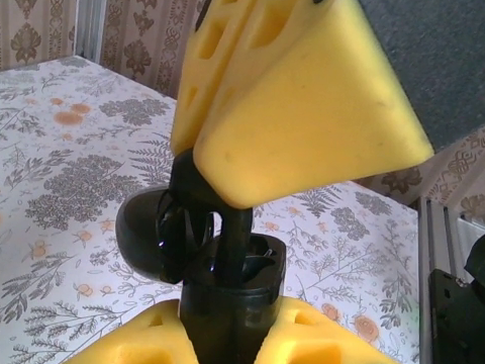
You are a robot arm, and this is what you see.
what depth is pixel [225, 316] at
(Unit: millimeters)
77

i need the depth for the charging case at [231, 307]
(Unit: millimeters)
77

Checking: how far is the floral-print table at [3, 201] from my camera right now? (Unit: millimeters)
397

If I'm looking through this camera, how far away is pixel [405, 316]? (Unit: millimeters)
448

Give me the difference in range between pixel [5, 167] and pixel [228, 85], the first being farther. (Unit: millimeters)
370

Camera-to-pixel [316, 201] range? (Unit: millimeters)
593

